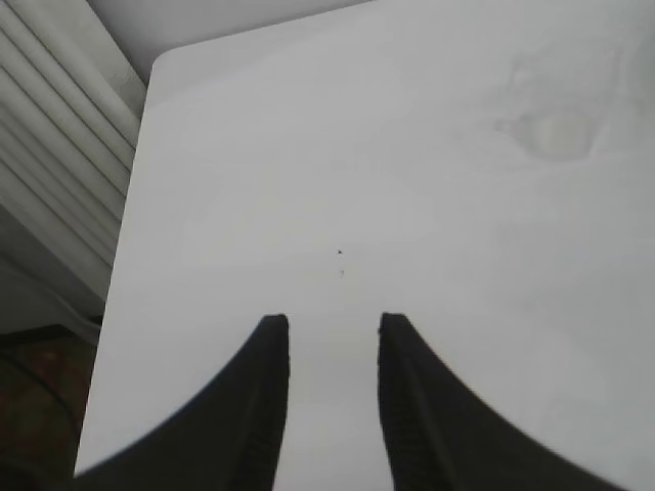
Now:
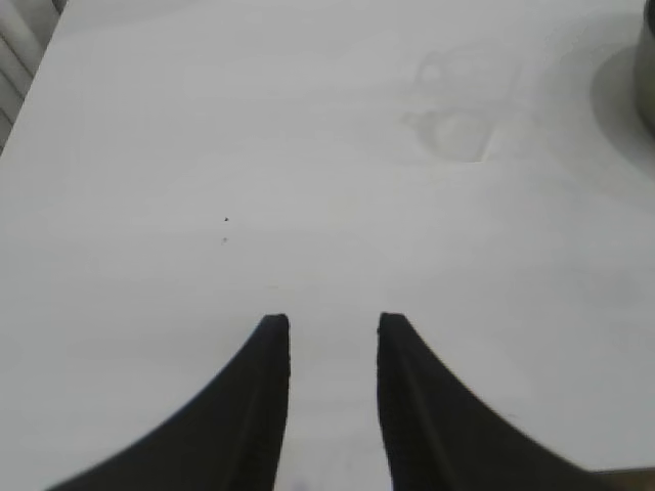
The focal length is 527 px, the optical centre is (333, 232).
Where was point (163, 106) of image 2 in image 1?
[257, 154]
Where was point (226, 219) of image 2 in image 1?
[338, 254]
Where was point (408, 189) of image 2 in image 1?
[516, 198]
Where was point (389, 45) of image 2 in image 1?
[466, 57]
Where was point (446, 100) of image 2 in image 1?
[537, 102]
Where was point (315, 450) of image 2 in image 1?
hidden
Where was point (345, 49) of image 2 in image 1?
[422, 69]
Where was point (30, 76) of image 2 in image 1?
[128, 145]
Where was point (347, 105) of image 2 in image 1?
[435, 124]
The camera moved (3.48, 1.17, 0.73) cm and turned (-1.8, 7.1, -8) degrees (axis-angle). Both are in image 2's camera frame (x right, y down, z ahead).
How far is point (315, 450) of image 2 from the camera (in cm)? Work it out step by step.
In image 1: hidden, so can't triangulate
Depth ~ 33.5 cm
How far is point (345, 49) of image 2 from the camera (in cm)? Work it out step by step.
In image 1: (422, 69)
Lens distortion: small
Without the rotation = (422, 69) rotated by (1.8, -7.1, 8) degrees = (379, 63)
Disparity in x = 379 - 345 = 34 px
Pixels from centre = 379 - 333 = 46 px
Depth = (focal length * move right - pixels from centre * move ahead) / disparity = (527 * 3.48 - 46 * 0.73) / 34 = (1833.96 - 33.58) / 34 = 1800.38 / 34 = 53.0 cm
